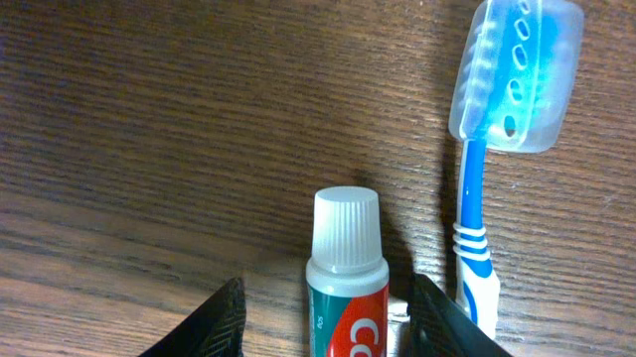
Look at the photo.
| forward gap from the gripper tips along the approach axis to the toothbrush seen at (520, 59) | 0.5 cm |
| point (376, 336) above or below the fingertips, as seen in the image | below |
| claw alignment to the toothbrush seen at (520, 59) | right by 4.7 cm; up by 6.5 cm |
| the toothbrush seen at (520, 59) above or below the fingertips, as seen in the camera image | above |
